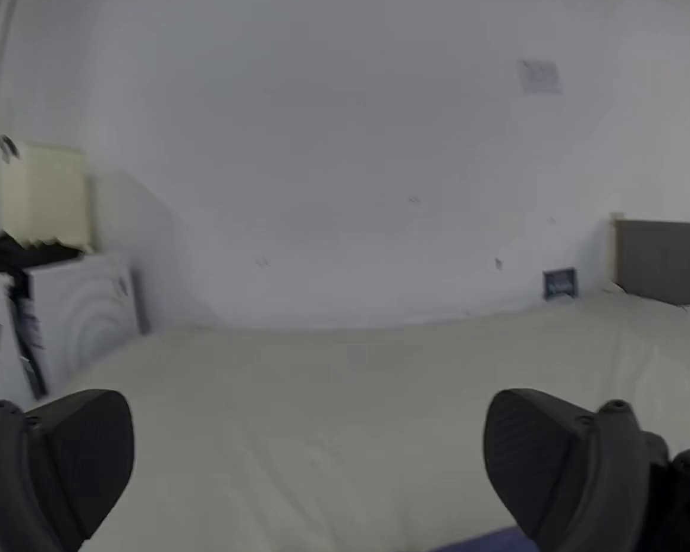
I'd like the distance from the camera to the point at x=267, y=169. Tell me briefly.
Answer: Its depth is about 132 centimeters.
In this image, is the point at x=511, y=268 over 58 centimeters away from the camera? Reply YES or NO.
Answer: YES.
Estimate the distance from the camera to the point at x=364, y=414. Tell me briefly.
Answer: Its depth is about 70 centimeters.
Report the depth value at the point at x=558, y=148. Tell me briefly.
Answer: About 124 centimeters.
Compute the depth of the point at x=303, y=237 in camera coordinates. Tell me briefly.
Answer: Maybe 136 centimeters.
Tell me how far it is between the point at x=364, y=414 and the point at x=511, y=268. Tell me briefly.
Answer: Straight line: 97 centimeters.
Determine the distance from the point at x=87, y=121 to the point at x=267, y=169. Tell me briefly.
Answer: 112 centimeters or so.
